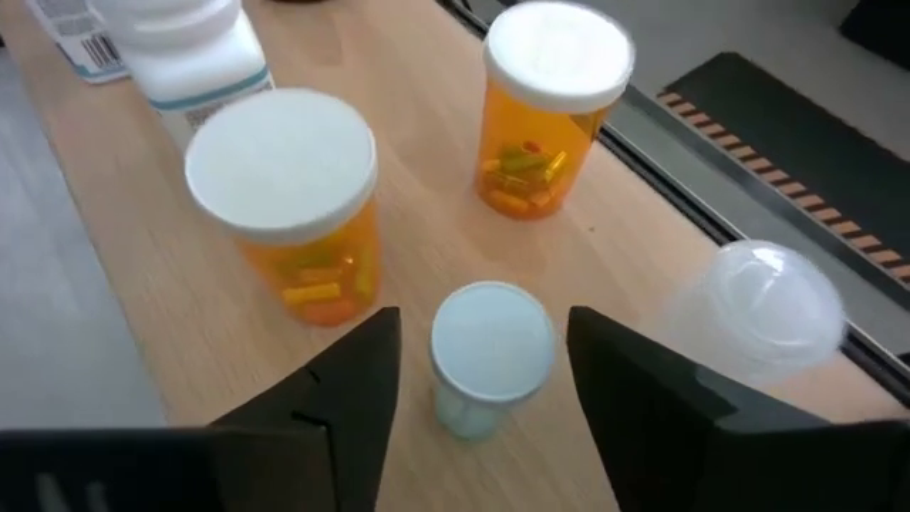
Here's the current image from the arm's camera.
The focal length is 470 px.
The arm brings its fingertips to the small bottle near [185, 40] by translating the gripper 0.09 metres left, 0.07 metres up and 0.05 metres forward.
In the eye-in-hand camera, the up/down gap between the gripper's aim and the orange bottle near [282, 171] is 0.04 metres up.
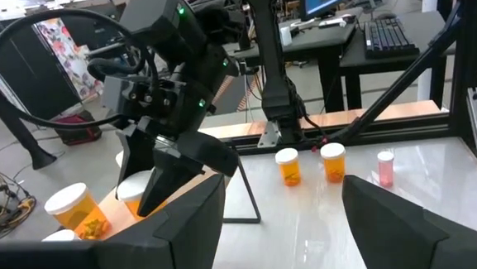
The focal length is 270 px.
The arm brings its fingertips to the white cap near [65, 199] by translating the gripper 0.24 metres left, 0.12 metres down and 0.17 metres forward.
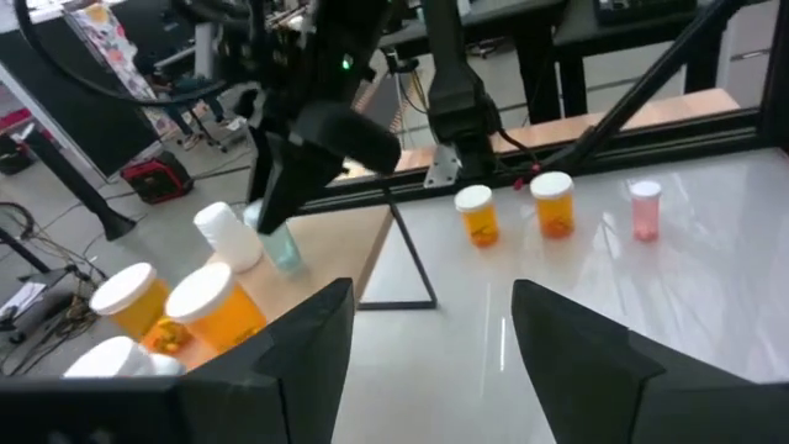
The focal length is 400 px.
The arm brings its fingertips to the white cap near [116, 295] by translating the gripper 0.22 metres left, 0.09 metres down and 0.16 metres forward.
